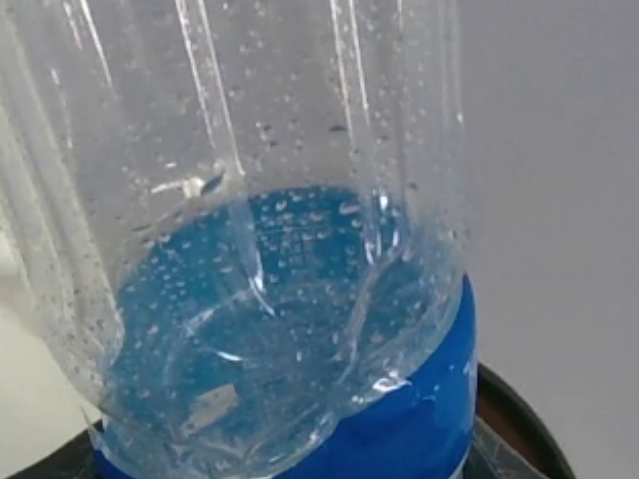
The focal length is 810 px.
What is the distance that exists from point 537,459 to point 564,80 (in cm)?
20.0

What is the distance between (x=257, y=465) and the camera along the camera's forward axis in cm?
9.1

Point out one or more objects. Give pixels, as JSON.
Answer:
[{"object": "blue-labelled bottle", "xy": [238, 269]}]

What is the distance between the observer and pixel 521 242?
0.523 metres

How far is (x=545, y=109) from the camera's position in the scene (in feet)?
1.482

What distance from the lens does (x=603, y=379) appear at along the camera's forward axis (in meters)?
0.608

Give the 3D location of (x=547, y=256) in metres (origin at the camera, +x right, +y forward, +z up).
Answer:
(0.150, 0.528, -0.012)

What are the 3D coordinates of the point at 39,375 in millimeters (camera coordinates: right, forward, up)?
(-177, 505, -86)

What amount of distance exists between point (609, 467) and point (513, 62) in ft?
1.384

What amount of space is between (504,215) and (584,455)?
293 mm

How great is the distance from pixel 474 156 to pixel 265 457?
409mm

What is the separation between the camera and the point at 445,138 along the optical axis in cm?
43.8

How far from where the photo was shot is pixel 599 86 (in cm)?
43.8

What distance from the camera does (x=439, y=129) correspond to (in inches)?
17.00

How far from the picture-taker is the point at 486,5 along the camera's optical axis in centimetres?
41.6
